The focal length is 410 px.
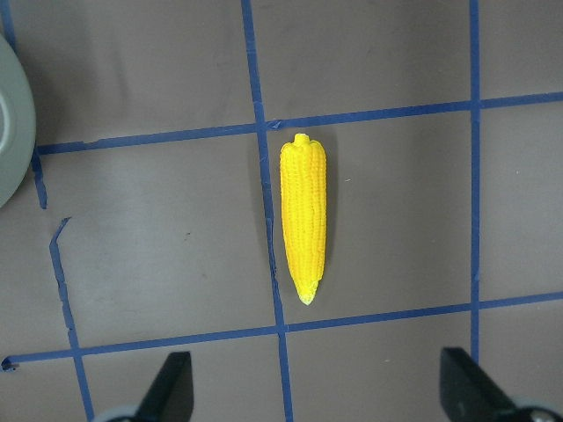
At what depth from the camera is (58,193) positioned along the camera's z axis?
1.469 ft

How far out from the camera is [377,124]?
44.9 cm

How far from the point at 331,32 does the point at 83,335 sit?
445mm

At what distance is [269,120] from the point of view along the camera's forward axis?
443 mm

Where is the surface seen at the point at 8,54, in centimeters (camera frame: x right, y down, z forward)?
(-25.3, -14.6, 37.4)

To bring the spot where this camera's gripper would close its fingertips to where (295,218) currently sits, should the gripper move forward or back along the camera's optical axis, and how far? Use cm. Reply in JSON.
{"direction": "forward", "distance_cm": 26.0}

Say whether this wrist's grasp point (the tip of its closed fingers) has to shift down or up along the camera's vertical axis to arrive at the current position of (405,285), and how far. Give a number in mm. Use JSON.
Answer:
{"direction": "down", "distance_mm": 30}

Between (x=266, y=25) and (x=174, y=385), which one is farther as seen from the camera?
(x=266, y=25)

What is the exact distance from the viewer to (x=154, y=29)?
0.418 metres

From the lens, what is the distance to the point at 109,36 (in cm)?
41.7

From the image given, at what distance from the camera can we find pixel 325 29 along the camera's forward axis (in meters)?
0.426

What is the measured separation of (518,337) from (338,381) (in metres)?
0.234

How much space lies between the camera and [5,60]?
1.204ft

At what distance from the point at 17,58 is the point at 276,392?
0.466m

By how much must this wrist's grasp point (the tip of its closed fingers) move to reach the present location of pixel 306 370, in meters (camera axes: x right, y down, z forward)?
(0.018, 0.139, 0.348)

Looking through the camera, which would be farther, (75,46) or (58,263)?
(58,263)

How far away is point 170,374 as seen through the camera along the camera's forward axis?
0.127 meters

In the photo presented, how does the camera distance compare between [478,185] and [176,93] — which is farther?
[478,185]

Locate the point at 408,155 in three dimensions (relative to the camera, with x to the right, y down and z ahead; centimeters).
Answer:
(14.1, -6.4, 45.8)

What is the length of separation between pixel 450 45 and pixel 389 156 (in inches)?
5.25

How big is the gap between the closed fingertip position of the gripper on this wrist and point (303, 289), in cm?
29.1

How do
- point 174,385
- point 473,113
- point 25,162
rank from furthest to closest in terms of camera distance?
point 473,113, point 25,162, point 174,385

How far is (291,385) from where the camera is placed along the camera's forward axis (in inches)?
20.15

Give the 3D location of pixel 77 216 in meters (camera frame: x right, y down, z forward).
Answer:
(-0.228, 0.005, 0.454)

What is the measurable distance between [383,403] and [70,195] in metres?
0.455

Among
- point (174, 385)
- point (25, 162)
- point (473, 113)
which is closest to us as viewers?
point (174, 385)

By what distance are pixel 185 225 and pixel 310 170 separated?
158 millimetres
